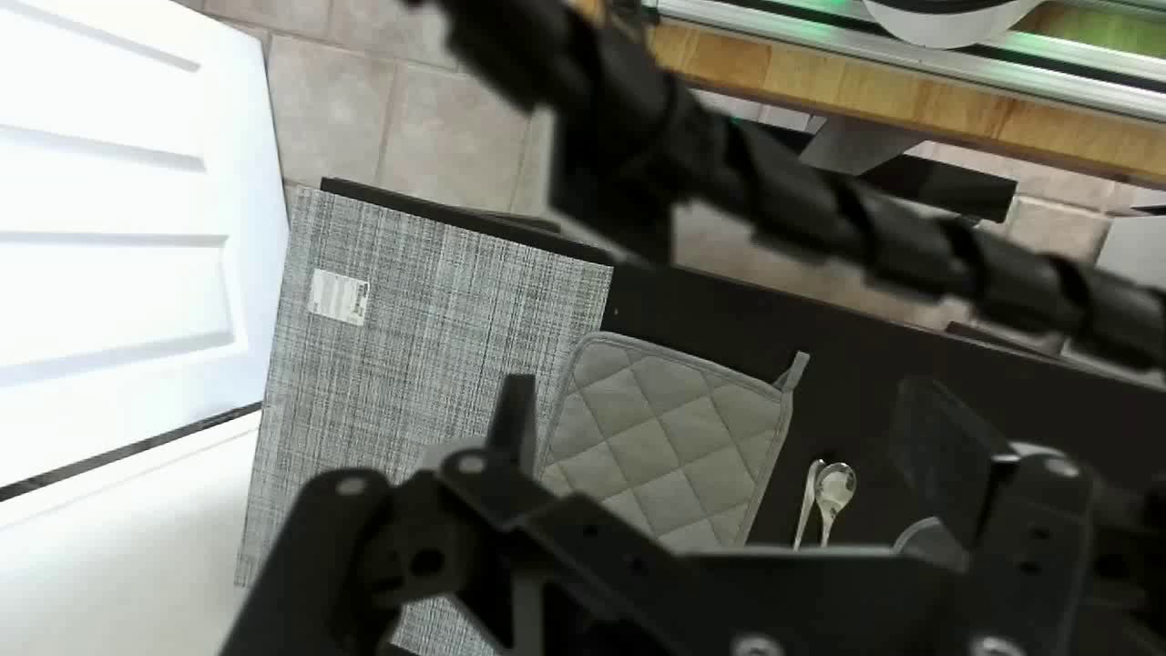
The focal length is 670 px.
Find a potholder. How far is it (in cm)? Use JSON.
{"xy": [674, 437], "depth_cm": 61.9}
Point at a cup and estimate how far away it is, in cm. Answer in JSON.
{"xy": [932, 542], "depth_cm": 58.3}
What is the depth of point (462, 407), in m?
0.66
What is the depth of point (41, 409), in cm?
109.2
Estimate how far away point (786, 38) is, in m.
0.58
